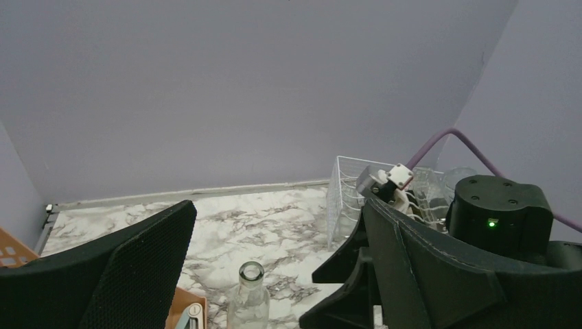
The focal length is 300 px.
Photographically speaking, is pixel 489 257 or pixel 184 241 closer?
pixel 489 257

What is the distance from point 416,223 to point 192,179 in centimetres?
76.9

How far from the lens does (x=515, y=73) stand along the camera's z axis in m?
0.791

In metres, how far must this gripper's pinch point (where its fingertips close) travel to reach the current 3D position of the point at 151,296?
0.068

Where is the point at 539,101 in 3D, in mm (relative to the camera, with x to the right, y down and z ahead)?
(620, -169, 741)

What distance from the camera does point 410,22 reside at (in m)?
0.718

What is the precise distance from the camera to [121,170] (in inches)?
28.75

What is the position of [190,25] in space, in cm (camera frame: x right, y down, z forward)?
(-20.4, -28.3, 58.3)

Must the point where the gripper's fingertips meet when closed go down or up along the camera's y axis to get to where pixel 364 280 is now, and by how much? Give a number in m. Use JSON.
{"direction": "down", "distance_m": 0.083}

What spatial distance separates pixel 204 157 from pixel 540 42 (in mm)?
896

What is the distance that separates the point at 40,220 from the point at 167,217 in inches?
31.50

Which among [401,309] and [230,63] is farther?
[230,63]

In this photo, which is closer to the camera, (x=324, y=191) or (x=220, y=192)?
(x=220, y=192)

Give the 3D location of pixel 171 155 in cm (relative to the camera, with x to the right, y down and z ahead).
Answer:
(-30.7, -3.1, 74.7)

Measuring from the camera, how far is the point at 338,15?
2.148 ft

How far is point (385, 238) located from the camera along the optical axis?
0.120 meters

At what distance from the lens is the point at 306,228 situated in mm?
767

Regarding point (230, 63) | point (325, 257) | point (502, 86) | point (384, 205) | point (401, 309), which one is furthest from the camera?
point (502, 86)

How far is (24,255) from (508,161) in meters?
1.059

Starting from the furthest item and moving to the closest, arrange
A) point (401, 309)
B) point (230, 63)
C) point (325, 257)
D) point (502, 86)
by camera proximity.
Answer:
point (502, 86) → point (325, 257) → point (230, 63) → point (401, 309)

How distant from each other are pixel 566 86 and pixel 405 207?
700 millimetres

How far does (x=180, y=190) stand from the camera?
32.14 inches

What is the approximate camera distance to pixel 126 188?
2.506 feet

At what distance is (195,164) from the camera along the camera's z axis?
0.782 meters

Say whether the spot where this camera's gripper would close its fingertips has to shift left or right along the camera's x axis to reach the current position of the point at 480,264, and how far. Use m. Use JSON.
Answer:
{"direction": "right", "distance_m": 0.051}

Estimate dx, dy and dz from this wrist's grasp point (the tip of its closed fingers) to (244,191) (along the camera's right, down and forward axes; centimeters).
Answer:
(-13.2, 4.8, 69.8)

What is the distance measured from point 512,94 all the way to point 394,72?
0.333 meters
